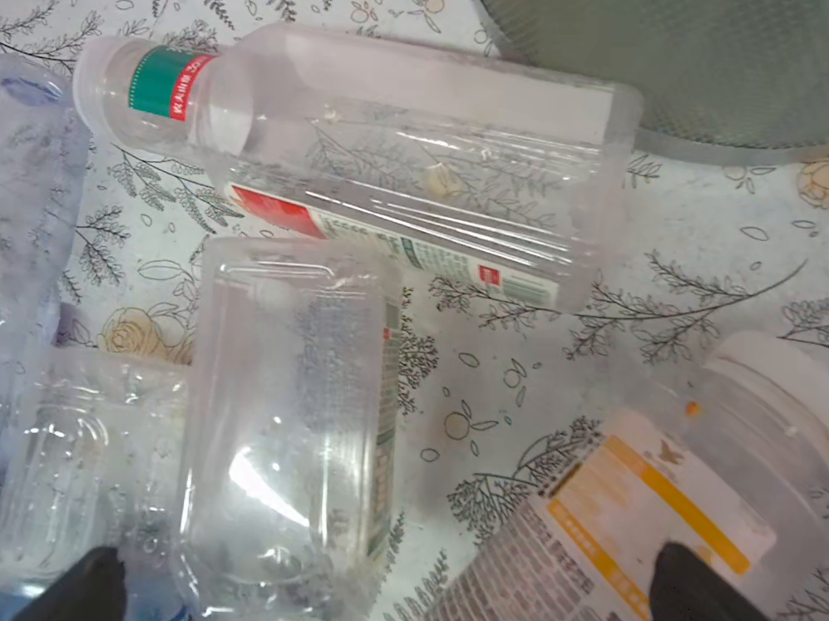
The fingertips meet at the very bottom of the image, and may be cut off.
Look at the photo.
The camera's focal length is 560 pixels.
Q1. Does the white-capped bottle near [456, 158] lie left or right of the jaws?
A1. right

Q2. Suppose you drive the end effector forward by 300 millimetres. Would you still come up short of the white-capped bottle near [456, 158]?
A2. No

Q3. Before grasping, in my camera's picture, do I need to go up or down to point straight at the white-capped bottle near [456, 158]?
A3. up

